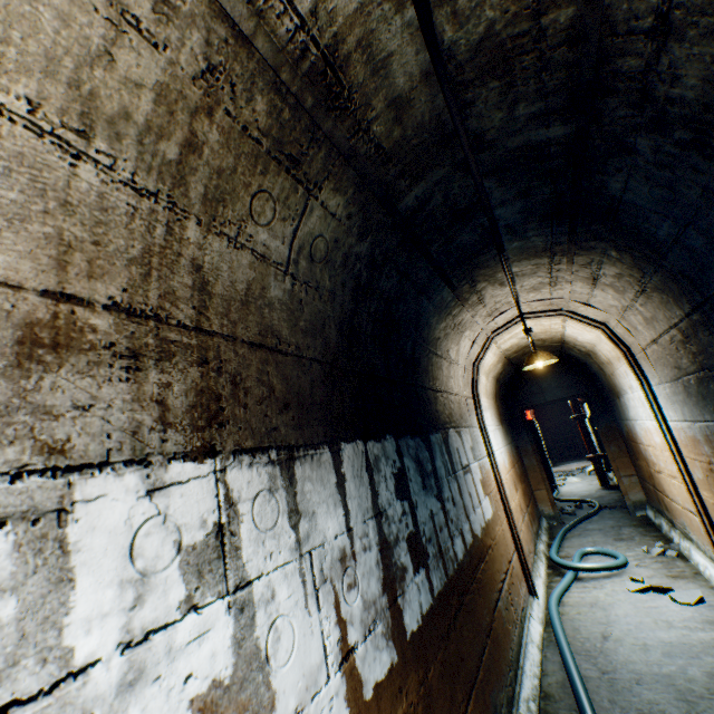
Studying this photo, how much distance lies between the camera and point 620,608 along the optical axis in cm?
342

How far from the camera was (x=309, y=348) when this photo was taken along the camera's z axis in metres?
1.46

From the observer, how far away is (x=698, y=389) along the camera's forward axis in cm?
245

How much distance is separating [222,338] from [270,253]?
39 centimetres

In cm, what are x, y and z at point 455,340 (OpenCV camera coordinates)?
(97, -16, 350)

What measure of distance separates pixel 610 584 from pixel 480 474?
2130mm

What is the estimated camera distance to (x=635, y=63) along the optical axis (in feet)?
3.86

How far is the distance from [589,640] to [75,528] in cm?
405

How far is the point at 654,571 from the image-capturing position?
13.1ft

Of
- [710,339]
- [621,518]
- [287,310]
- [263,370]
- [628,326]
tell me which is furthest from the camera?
[621,518]

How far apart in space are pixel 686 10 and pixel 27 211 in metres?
1.71

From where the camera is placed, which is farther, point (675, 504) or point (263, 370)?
point (675, 504)

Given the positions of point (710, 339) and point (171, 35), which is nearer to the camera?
point (171, 35)

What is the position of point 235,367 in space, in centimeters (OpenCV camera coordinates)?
(-37, 3, 109)

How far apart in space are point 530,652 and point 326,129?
3882 mm

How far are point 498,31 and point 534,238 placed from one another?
1.57m

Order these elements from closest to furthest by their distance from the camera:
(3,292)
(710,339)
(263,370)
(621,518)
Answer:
(3,292), (263,370), (710,339), (621,518)

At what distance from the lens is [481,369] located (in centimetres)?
490

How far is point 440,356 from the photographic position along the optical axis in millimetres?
3180

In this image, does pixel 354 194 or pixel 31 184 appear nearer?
pixel 31 184

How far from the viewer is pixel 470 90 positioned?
4.48ft

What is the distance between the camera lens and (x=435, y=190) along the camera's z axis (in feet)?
5.98

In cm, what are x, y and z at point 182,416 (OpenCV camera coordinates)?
(-44, 15, 89)
